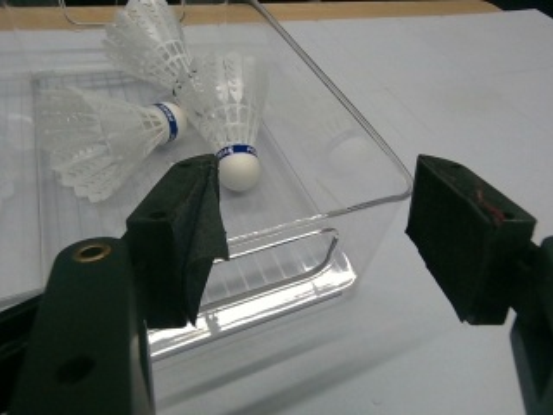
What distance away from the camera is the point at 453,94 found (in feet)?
1.203

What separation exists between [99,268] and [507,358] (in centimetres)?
20.1

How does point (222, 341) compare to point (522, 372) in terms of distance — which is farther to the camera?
point (222, 341)

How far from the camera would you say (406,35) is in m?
0.447

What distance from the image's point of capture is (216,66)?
0.747 ft

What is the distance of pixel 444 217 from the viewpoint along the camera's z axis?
0.297ft

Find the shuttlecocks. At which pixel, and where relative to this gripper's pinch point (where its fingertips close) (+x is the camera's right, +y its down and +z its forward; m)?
(225, 104), offset (-0.041, -0.057, 0.121)

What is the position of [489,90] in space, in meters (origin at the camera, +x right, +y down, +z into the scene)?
(0.225, -0.123, 0.381)

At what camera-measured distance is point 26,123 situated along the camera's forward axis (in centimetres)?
26.1

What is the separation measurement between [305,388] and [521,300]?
4.53 inches

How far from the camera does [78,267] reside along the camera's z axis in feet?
0.236

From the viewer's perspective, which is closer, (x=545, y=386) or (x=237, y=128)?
(x=545, y=386)

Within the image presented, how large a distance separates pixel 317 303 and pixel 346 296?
1.8 cm

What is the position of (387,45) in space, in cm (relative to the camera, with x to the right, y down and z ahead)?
(12.7, -18.4, 41.9)

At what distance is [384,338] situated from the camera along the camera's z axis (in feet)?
0.609

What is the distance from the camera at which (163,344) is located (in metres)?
0.158

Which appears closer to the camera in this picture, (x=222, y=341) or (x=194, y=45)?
(x=222, y=341)

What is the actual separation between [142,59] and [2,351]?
242 mm
